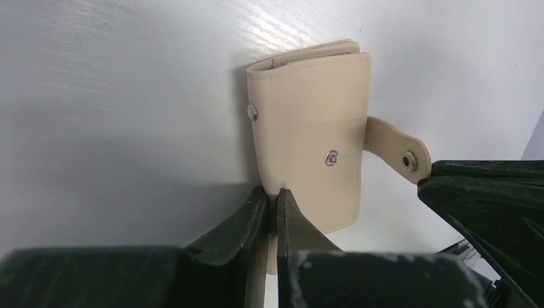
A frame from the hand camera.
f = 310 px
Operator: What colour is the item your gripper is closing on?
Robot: It is beige.
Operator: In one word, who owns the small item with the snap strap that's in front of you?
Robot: Unknown
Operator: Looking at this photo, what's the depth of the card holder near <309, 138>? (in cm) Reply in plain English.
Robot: I'd say 14.6 centimeters.
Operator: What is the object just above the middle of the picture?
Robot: It is a small leather-like wallet or card holder with a snap strap.
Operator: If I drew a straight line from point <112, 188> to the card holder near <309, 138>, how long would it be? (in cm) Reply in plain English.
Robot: The distance is about 8.5 centimeters.
